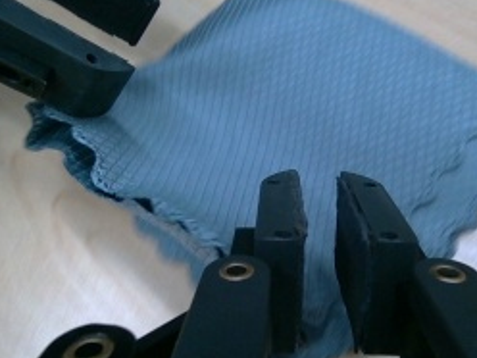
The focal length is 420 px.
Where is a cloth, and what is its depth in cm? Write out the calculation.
Position in the image: (297, 85)
Edges: (170, 254), (391, 26)
Size in pixels = √((391 − 170)² + (254 − 26)²) = 318 px
Actual size ≈ 11.2 cm
Depth = focal length × actual size ÷ size in pixels = 420 × 11.2 ÷ 318 = 14.8 cm
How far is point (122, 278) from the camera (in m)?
0.132
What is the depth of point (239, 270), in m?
0.068
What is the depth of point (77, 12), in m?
0.147
